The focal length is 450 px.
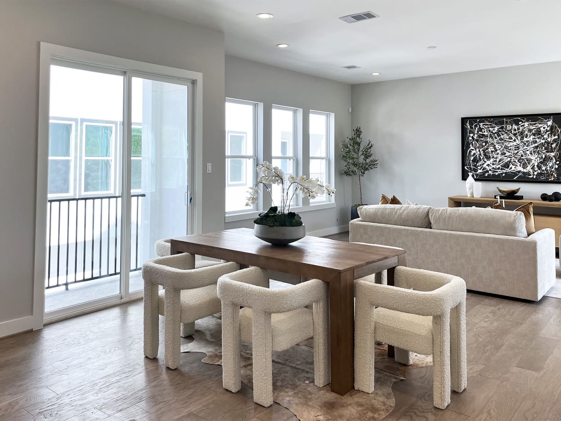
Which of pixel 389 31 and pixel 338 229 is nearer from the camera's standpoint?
pixel 389 31

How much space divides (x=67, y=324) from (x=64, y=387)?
1.12 metres

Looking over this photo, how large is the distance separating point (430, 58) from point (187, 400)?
543 cm

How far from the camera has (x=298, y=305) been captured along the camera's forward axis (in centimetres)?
226

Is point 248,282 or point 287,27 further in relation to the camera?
point 287,27

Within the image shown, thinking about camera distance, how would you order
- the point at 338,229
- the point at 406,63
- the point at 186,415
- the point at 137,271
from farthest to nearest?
the point at 338,229 → the point at 406,63 → the point at 137,271 → the point at 186,415

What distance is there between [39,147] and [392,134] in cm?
588

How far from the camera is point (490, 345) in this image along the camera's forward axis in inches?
119

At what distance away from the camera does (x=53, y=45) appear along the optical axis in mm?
3350

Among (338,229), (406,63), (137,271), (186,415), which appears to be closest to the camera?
(186,415)

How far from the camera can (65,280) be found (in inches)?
144

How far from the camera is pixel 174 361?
2648 millimetres

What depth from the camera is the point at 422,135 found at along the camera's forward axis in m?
7.45

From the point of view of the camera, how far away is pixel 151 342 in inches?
110

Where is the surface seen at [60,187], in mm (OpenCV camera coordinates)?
(-1742, -186, 3531)

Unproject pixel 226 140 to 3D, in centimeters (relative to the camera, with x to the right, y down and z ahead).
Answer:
(-73, -96, 608)

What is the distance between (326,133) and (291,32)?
318 cm

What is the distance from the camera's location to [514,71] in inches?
256

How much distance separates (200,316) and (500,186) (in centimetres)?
561

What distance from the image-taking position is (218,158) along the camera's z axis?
187 inches

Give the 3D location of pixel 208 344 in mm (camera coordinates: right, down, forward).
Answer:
(-486, 911, 3021)

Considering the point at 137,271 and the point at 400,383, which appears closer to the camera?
the point at 400,383

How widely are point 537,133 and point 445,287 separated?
17.0ft
